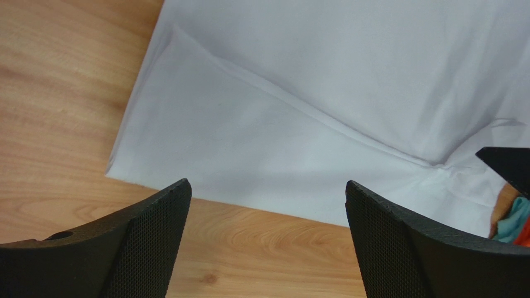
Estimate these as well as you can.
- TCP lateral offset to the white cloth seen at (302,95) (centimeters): right: 3.0
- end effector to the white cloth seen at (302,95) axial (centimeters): 10.9
